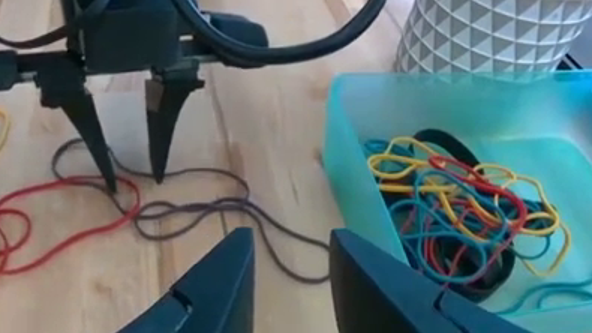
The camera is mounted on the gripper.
shallower of the spot at <36, 32> and the spot at <290, 326>	The spot at <290, 326>
shallower of the spot at <424, 125> and the spot at <312, 230>	The spot at <312, 230>
shallower of the spot at <528, 3> and the spot at <212, 77>	The spot at <528, 3>
the spot at <212, 77> / the spot at <325, 60> distance	0.113 meters
